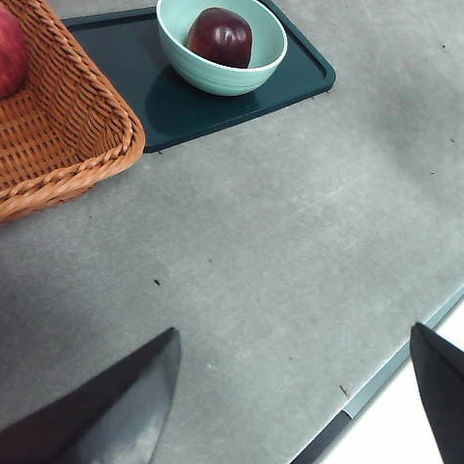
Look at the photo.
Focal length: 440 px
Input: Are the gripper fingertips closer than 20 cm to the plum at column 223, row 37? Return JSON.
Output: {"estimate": false}
